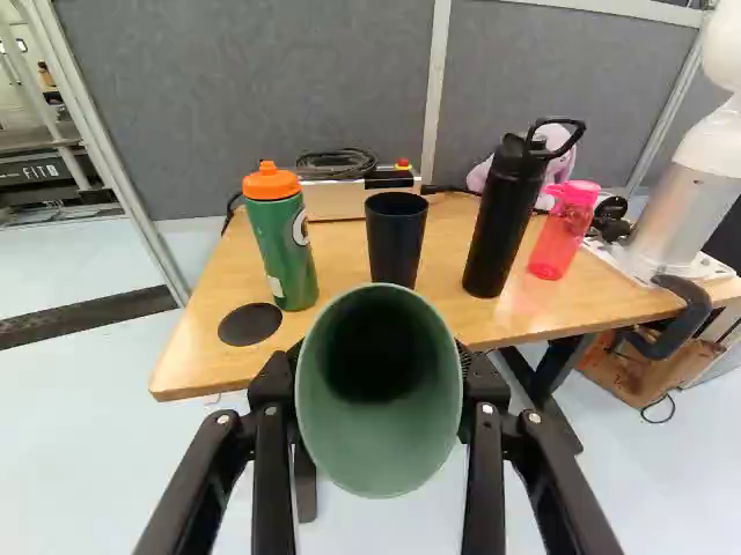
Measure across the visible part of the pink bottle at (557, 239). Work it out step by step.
True size ≈ 17.8 cm
Edges: (546, 279), (574, 180)
Size in pixels = √((574 - 546)² + (279 - 180)²) = 103 px
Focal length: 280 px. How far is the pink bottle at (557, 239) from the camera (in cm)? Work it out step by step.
Depth = focal length × true size / size in pixels = 280 × 17.8 / 103 = 48.4 cm
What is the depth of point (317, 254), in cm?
59.3
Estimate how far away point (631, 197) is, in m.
1.111
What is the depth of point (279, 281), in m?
0.417
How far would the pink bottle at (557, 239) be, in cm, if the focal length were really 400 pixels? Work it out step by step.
Depth = focal length × true size / size in pixels = 400 × 17.8 / 103 = 69.1 cm
